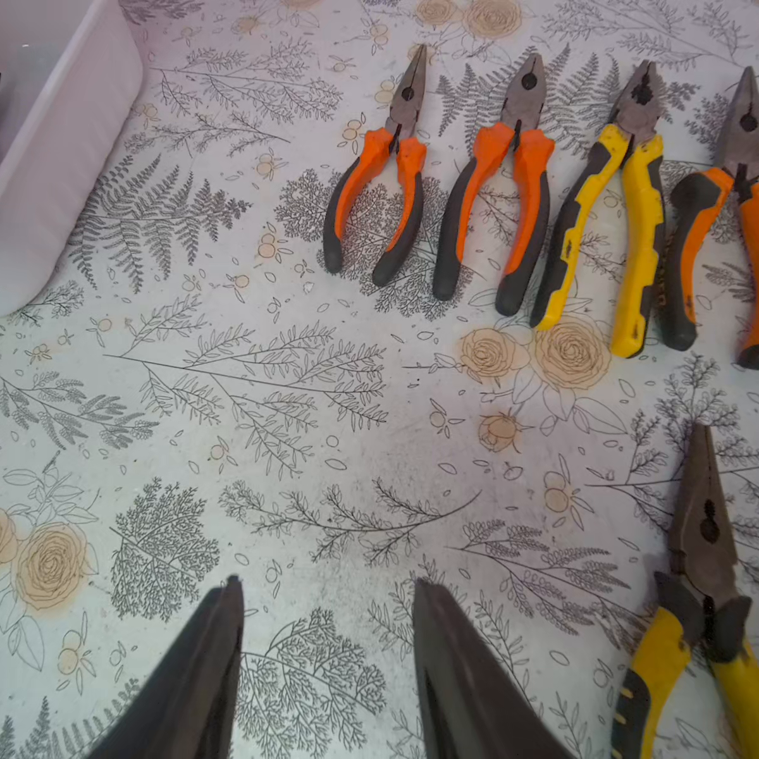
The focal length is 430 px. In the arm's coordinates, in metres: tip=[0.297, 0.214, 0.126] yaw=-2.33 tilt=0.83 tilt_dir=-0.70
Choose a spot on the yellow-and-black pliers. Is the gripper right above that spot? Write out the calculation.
Yellow-and-black pliers: pixel (704, 607)
Where the gripper would land: (339, 580)
Offset right in the image ≈ 0.152 m
Offset up in the image ≈ -0.008 m
Image right, in the arm's axes = (cos(yaw), sin(yaw)) = (cos(-2.33), sin(-2.33)) = (-0.688, -0.725)
Image up, in the arm's axes = (-sin(yaw), cos(yaw)) = (0.725, -0.688)
Move = offset right × image right + offset up × image up = 0.152 × (-0.688, -0.725) + (-0.008) × (0.725, -0.688) = (-0.110, -0.105) m
New position = tip + move = (0.297, 0.214) + (-0.110, -0.105) = (0.187, 0.109) m
Distance to move = √((-0.110)² + (-0.105)²) = 0.152 m
Lined up (within 0.02 m)? 0.152 ≥ 0.02, so no
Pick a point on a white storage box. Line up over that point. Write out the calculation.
White storage box: pixel (97, 64)
Where the gripper would land: (339, 580)
Offset right in the image ≈ -0.142 m
Offset up in the image ≈ 0.268 m
Image right, in the arm's axes = (cos(yaw), sin(yaw)) = (cos(-2.33), sin(-2.33)) = (-0.688, -0.725)
Image up, in the arm's axes = (-sin(yaw), cos(yaw)) = (0.725, -0.688)
Move = offset right × image right + offset up × image up = -0.142 × (-0.688, -0.725) + 0.268 × (0.725, -0.688) = (0.292, -0.081) m
New position = tip + move = (0.297, 0.214) + (0.292, -0.081) = (0.589, 0.133) m
Distance to move = √(0.292² + (-0.081)²) = 0.303 m
Lined up before the move (within 0.02 m)? 0.303 ≥ 0.02, so no
